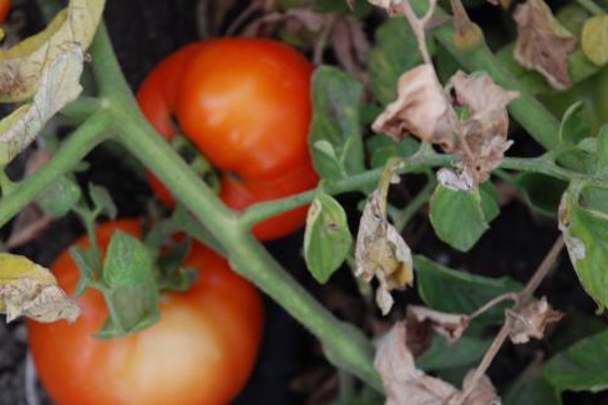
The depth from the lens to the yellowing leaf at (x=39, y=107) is 17.2 inches.
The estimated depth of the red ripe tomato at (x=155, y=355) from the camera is 21.4 inches.
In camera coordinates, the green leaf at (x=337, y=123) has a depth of 21.0 inches.
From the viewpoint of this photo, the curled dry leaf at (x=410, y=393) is 19.6 inches away.
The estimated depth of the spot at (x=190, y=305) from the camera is 22.0 inches.
